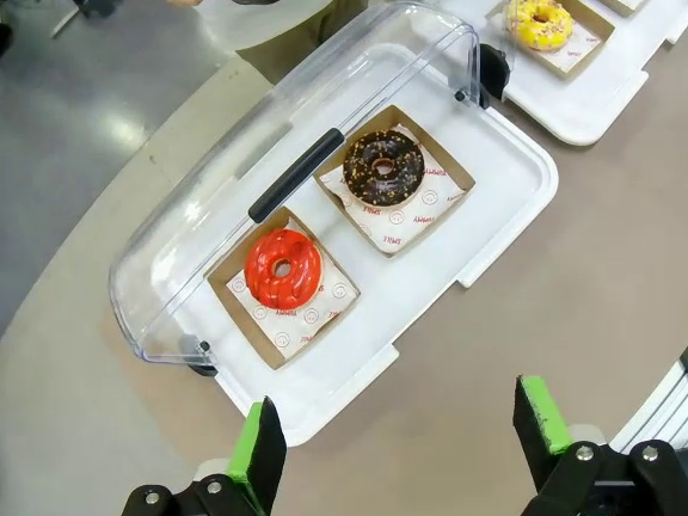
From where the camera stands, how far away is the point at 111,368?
1551mm

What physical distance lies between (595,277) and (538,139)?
0.591ft

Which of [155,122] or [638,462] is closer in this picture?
[638,462]

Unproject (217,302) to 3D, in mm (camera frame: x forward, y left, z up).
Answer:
(506, 152, -53)

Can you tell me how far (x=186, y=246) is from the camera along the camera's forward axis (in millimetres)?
367

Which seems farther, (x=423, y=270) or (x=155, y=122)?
(x=155, y=122)

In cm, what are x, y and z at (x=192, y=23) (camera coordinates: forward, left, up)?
(185.4, 75.9, 117.3)

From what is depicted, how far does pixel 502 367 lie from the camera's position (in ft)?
1.45

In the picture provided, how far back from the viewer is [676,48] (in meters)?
0.45

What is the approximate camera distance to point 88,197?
5.796ft

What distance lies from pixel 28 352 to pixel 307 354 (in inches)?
78.08

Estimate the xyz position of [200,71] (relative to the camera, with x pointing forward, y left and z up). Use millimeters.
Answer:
(1760, 652, 845)

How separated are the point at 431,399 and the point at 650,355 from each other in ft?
0.87

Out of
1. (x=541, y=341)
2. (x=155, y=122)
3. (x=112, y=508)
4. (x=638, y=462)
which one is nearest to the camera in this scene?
(x=638, y=462)

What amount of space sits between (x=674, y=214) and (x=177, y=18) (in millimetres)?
2279

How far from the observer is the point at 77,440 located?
1.54 metres

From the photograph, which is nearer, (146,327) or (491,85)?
(146,327)

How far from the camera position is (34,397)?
5.386 ft

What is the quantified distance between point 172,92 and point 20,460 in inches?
78.79

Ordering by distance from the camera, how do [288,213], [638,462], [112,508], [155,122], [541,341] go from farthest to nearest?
[155,122] > [112,508] > [288,213] > [541,341] > [638,462]

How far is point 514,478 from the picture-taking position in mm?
414

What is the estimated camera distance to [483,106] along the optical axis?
0.47m

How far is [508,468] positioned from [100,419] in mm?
1688
